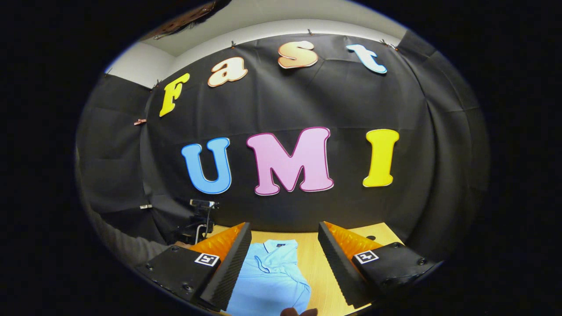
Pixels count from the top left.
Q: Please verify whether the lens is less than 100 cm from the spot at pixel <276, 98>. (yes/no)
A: yes
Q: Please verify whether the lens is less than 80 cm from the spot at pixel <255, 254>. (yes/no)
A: yes
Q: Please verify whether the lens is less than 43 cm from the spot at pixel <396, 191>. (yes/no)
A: no
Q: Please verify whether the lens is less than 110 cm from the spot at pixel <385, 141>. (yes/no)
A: yes
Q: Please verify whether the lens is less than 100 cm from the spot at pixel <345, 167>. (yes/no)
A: yes
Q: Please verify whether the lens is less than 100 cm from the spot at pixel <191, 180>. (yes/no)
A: yes
